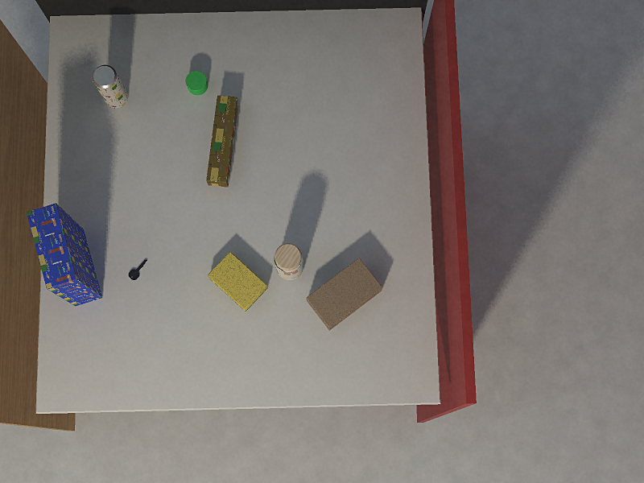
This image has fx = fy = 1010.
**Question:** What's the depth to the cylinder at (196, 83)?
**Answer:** About 2.25 metres.

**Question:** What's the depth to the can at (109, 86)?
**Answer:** About 2.14 metres.

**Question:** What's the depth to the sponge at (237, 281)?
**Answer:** About 2.15 metres.

